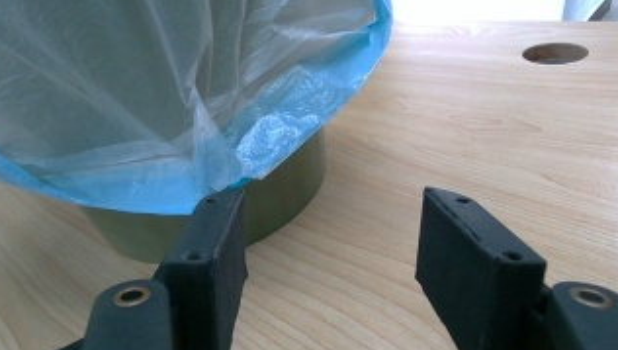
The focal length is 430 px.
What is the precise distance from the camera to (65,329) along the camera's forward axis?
213 mm

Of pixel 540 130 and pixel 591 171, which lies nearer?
pixel 591 171

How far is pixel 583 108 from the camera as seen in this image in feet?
0.978

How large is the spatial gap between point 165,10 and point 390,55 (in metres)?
0.323

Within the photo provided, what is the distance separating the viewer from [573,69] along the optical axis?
34.9 centimetres

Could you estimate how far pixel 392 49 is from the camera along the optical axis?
1.514 ft

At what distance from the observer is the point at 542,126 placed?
0.949 feet

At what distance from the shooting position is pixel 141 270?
0.790 ft

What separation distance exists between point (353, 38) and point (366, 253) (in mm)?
107

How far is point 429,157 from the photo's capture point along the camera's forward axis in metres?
0.283

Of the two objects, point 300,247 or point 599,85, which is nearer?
point 300,247

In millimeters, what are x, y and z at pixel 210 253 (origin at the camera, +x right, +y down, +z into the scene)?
(-17, 14, 73)

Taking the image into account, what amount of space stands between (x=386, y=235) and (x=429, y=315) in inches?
2.19

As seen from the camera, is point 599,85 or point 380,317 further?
point 599,85

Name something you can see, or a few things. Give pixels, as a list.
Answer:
- blue hem (176,196)

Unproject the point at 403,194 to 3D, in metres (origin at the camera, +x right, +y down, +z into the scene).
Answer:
(0.057, 0.012, 0.256)

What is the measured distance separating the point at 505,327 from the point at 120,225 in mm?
210

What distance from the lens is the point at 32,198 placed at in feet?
1.106
